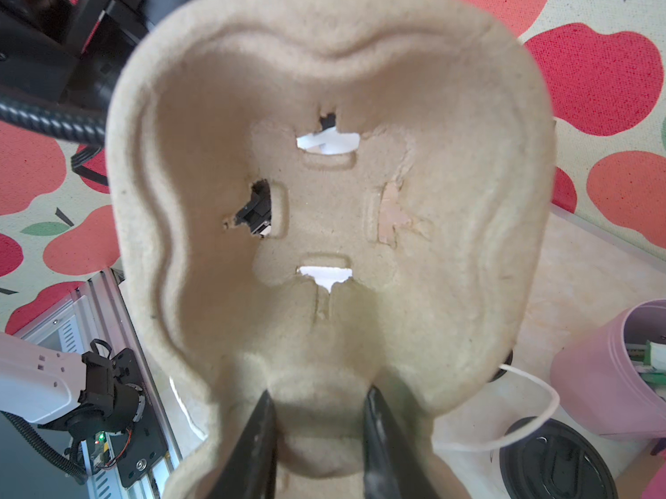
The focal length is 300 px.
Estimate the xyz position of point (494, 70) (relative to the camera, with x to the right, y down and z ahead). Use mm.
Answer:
(35, -37, 67)

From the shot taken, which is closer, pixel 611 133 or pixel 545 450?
pixel 545 450

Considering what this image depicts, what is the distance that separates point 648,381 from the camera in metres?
0.311

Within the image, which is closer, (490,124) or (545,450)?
(490,124)

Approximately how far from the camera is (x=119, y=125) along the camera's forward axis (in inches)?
2.55

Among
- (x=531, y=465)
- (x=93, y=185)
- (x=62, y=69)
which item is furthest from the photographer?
(x=93, y=185)

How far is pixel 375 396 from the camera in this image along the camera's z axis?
88mm

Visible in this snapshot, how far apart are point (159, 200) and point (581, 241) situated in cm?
63.2

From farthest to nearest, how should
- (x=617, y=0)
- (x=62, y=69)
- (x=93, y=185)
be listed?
(x=93, y=185) → (x=617, y=0) → (x=62, y=69)

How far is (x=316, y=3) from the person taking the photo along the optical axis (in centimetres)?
6.3

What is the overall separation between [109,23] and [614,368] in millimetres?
471

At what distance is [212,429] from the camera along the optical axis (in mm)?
87

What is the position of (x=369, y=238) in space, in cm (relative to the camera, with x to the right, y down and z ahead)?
(1.5, -0.5, 12.6)

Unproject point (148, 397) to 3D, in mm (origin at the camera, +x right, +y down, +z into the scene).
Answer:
(-311, 231, 494)

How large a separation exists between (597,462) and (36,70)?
1.556ft

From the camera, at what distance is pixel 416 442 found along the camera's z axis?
3.56 inches

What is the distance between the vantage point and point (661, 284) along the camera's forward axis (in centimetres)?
46.8

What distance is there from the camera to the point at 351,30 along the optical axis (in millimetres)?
65

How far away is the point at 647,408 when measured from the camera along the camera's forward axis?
1.025 ft

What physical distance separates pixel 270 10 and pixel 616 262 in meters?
0.626

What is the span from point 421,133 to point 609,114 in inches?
20.10

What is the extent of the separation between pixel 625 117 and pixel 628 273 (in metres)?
0.215

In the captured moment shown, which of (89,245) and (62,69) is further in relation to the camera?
(89,245)
